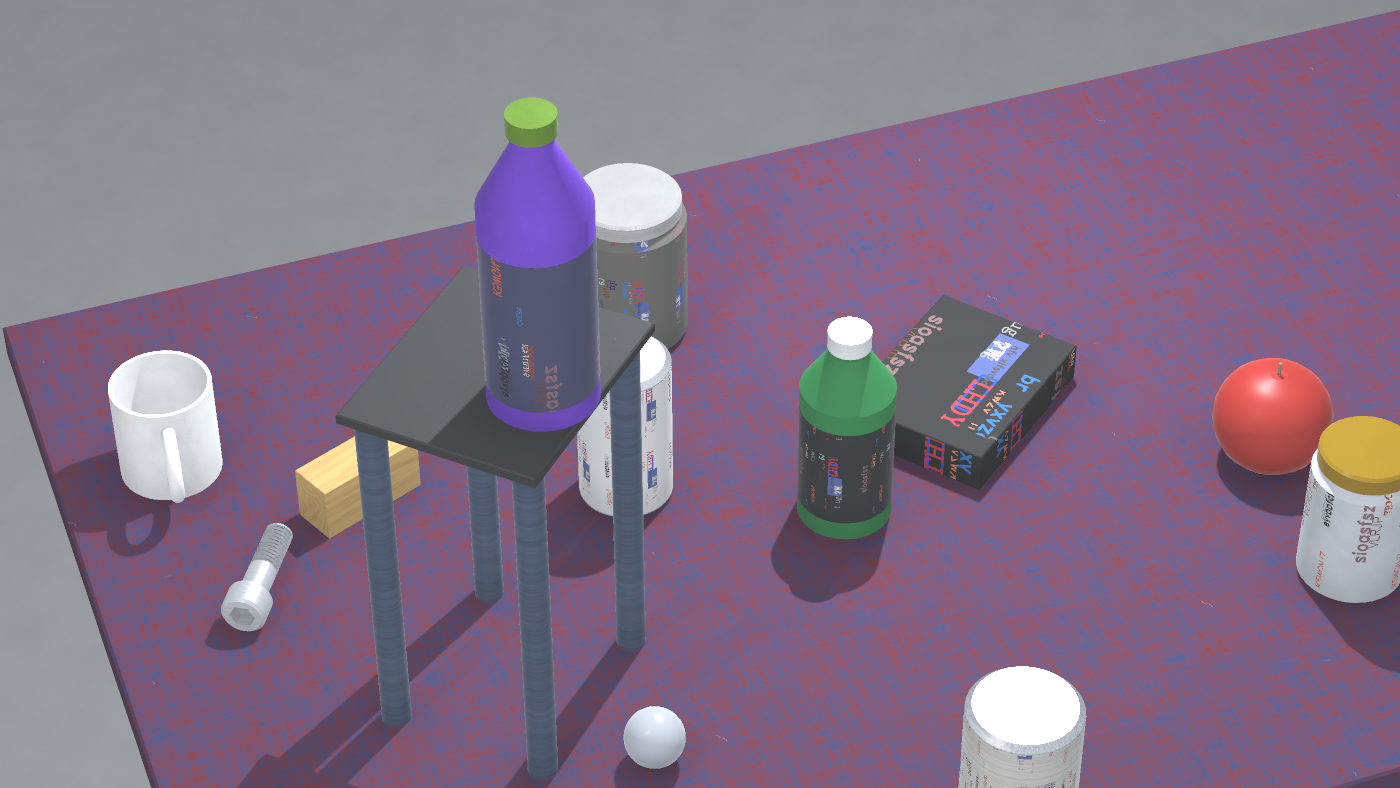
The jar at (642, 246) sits 2.3 m from the camera.
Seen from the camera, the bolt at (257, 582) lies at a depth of 2.2 m.
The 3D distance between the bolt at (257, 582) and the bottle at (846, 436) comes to 0.4 m.
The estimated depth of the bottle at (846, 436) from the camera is 2.2 m.
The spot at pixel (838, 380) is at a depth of 2.2 m.
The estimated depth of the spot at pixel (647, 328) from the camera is 2.0 m.
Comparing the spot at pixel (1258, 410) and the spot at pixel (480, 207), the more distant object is the spot at pixel (1258, 410).
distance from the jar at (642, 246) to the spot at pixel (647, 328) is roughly 0.3 m
